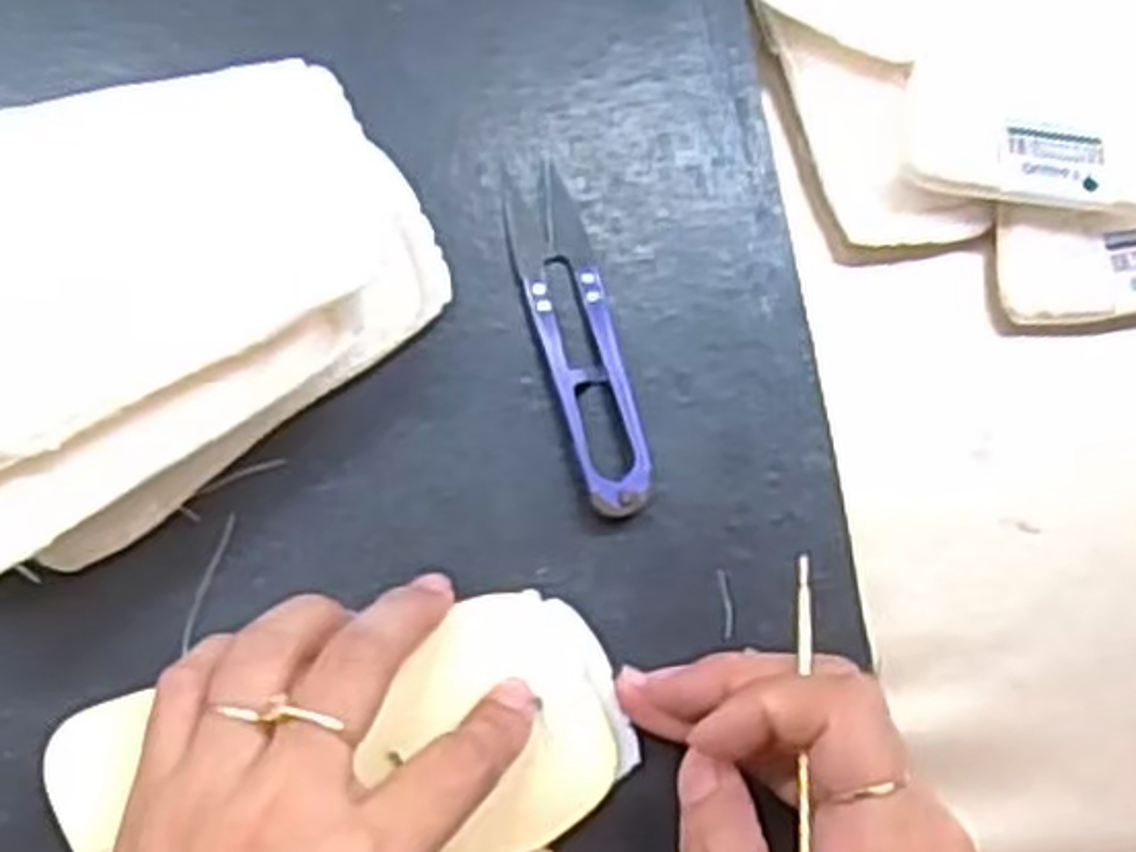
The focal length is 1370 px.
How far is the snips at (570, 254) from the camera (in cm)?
37.8
